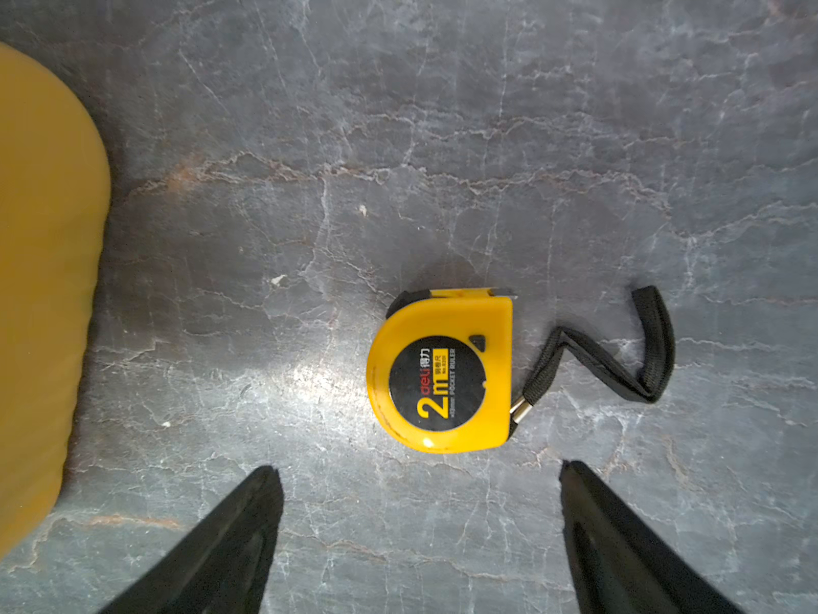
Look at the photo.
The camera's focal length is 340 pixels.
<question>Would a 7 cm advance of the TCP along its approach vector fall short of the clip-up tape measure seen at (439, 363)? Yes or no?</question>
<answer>no</answer>
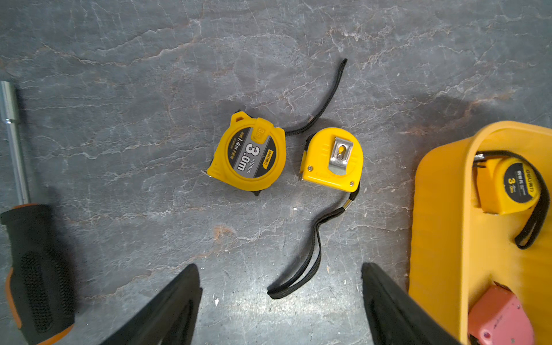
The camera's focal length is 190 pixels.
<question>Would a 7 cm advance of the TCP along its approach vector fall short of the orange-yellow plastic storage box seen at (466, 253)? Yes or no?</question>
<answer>no</answer>
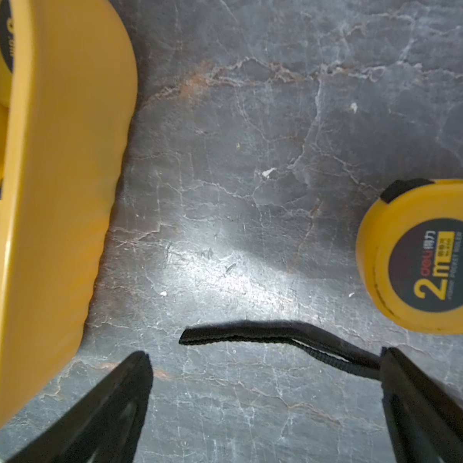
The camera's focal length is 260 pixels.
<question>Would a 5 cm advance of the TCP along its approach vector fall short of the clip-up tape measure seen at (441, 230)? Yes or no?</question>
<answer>no</answer>
